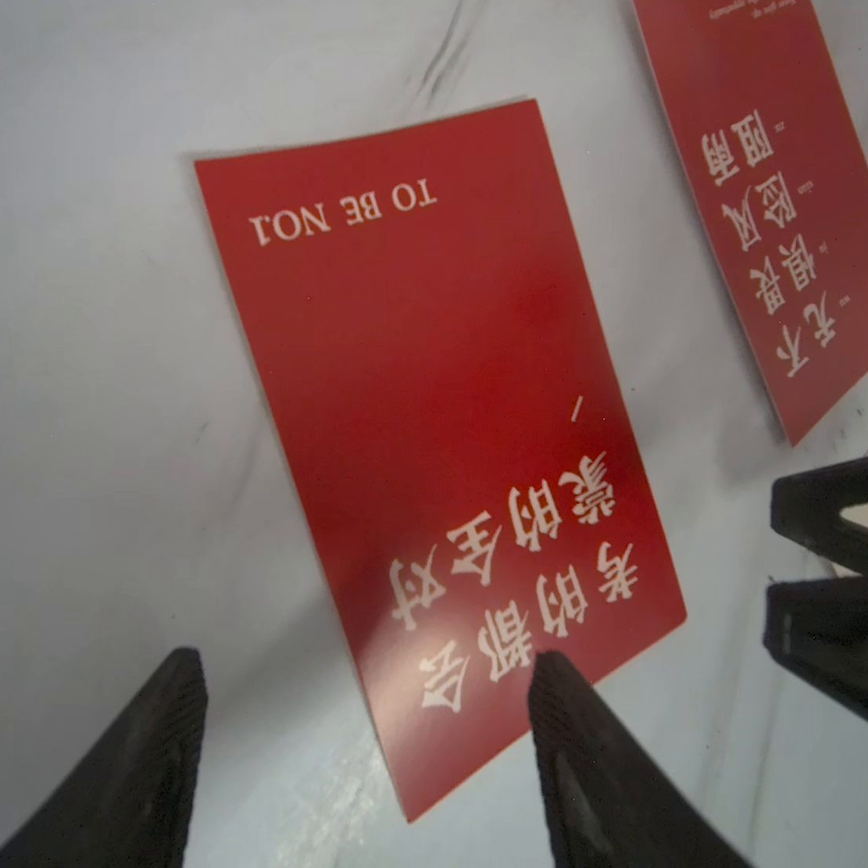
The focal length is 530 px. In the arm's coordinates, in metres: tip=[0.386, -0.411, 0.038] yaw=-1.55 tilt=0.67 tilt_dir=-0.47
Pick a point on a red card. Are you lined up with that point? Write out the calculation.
Red card: pixel (401, 260)
Spot straight below the gripper: (345, 641)
Error right in the picture ≈ 0.013 m
Error up in the picture ≈ 0.083 m
Picture right, in the arm's axes = (cos(yaw), sin(yaw)) = (cos(-1.55), sin(-1.55)) = (0.021, -1.000)
Picture up, in the arm's axes = (-sin(yaw), cos(yaw)) = (1.000, 0.021)
Move = error right × picture right + error up × picture up = 0.013 × (0.021, -1.000) + 0.083 × (1.000, 0.021) = (0.083, -0.011) m
New position = tip + move = (0.386, -0.411) + (0.083, -0.011) = (0.469, -0.422) m
Distance to move = √(0.083² + (-0.011)²) = 0.084 m
Lined up (within 0.02 m)? 0.084 ≥ 0.02, so no
